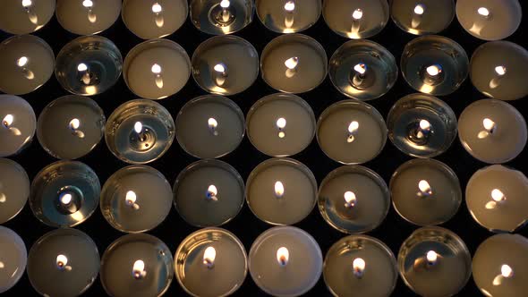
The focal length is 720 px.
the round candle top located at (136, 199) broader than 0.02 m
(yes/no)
yes
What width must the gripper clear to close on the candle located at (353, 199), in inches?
about 1.5 in
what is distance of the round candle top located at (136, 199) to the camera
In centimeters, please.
about 38.4 cm
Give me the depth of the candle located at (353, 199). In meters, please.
about 0.380 m
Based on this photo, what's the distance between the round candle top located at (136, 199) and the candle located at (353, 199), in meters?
about 0.116 m
